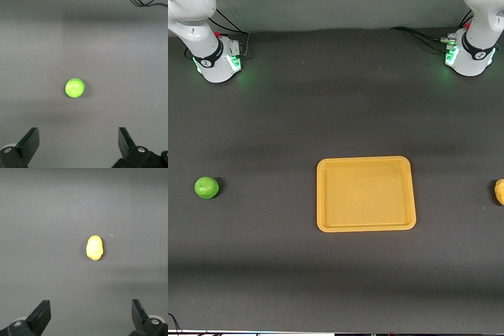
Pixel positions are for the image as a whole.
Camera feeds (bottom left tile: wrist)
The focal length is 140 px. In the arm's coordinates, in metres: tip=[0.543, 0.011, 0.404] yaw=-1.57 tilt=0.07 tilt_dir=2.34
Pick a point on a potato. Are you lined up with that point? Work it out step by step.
Potato: at (94, 247)
Spot straight below the gripper: (103, 257)
Error right in the picture ≈ -0.031 m
Error up in the picture ≈ 0.044 m
Picture right, in the arm's axes = (cos(yaw), sin(yaw)) = (cos(-1.57), sin(-1.57)) = (0.001, -1.000)
Picture up, in the arm's axes = (-sin(yaw), cos(yaw)) = (1.000, 0.001)
Move = error right × picture right + error up × picture up = -0.031 × (0.001, -1.000) + 0.044 × (1.000, 0.001) = (0.044, 0.031) m
Goal = tip + move = (0.543, 0.011) + (0.044, 0.031) = (0.587, 0.042) m
Length of the move = √(0.044² + 0.031²) = 0.054 m
Lined up (within 0.02 m)? 0.054 ≥ 0.02, so no
